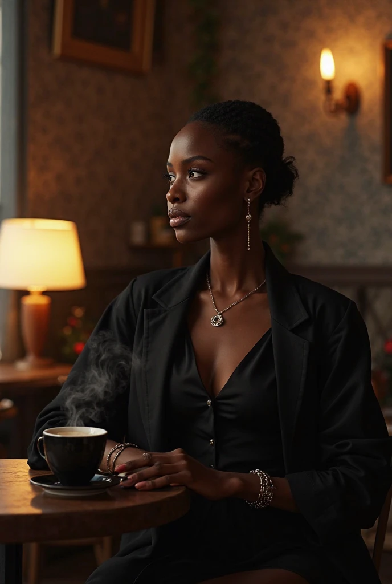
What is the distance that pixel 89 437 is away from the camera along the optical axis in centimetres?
135

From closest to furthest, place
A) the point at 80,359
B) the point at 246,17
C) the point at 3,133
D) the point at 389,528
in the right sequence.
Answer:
the point at 80,359, the point at 389,528, the point at 3,133, the point at 246,17

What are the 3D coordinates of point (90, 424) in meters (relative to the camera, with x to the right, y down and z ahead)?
(-0.23, 0.29, 1.78)

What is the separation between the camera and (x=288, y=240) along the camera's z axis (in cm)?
531

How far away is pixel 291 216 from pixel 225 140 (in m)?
3.61

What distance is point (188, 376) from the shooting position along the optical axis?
1763mm

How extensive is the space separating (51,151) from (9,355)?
1205 mm

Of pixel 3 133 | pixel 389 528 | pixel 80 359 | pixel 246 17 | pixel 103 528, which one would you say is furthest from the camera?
pixel 246 17

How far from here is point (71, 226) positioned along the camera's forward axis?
4215 mm

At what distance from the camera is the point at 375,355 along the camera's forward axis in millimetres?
4988

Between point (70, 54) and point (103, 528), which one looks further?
point (70, 54)

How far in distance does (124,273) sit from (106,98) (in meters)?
1.12

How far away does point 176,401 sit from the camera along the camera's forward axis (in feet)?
5.79

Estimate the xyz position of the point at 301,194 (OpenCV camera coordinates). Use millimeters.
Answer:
(687, -638, 5328)

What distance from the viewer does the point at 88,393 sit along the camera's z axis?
1776mm

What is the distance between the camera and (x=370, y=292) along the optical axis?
509cm

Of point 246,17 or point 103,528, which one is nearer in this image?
point 103,528

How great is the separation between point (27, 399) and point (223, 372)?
2340 millimetres

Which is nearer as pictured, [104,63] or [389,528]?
[389,528]

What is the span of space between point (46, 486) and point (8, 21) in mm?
3798

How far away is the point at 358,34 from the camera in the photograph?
16.6ft

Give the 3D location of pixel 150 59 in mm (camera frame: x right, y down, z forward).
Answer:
(-300, -1540, 5395)

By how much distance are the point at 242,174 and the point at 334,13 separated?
3703mm
